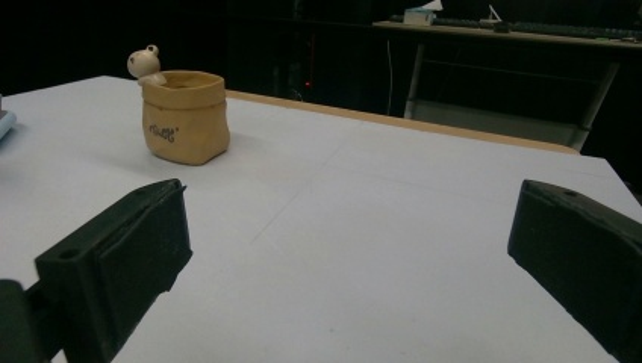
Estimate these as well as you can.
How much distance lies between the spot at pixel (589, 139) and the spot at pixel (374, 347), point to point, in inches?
68.2in

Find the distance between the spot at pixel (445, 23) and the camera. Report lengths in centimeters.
128.9cm

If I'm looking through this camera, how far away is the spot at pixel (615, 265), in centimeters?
6.3cm

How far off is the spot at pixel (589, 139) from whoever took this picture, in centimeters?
143.0cm

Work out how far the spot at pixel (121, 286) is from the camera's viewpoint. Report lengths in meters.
0.065m

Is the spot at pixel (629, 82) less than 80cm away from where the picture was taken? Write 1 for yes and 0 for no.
0

